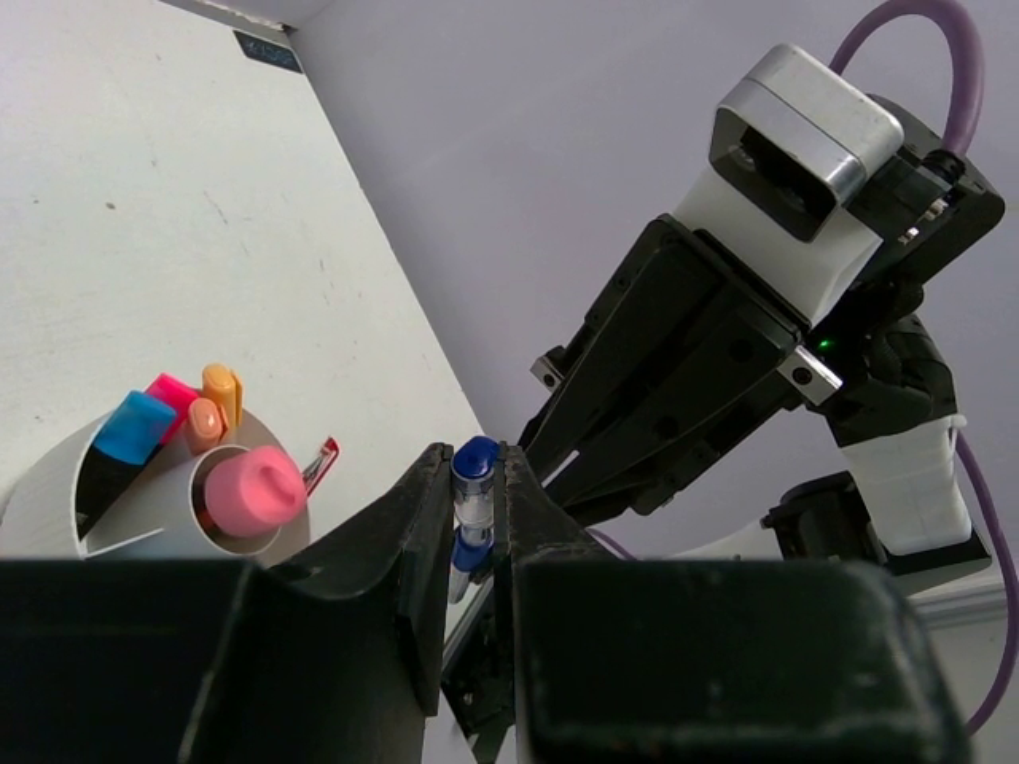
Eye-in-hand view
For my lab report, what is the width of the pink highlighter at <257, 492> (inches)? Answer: 2.1
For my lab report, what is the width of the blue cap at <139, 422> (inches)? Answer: 1.0
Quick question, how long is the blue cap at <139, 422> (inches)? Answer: 1.4
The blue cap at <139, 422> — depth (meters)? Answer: 0.313
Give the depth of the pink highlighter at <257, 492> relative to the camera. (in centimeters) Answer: 31.0
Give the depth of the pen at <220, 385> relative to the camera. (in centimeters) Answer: 35.0
